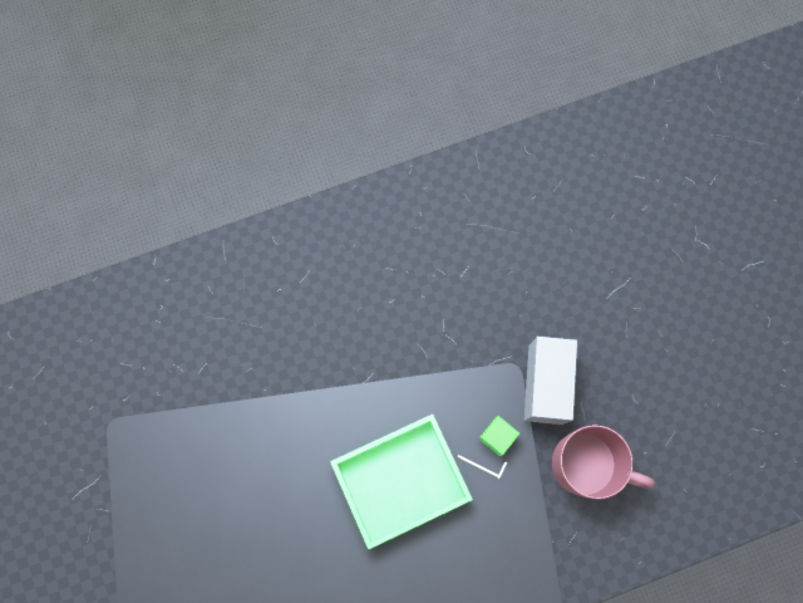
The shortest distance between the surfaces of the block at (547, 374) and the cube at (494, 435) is 1.8 centimeters.
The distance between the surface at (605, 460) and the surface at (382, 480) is 25.2 centimeters.
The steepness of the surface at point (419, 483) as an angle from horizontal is 0 degrees.
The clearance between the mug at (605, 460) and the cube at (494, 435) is 4.4 centimeters.
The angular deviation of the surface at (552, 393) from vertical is 90 degrees.
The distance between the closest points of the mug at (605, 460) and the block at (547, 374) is 1.1 centimeters.
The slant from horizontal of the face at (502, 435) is 0 degrees.
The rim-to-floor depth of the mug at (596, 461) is 6.5 centimeters.
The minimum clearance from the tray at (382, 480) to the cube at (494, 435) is 3.8 centimeters.
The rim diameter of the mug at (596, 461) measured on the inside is 7.3 centimeters.
